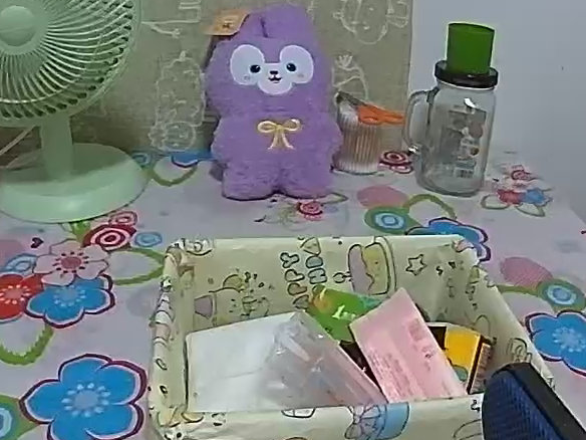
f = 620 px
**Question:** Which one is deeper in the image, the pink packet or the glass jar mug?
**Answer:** the glass jar mug

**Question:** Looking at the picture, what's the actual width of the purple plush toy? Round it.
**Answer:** 13 centimetres

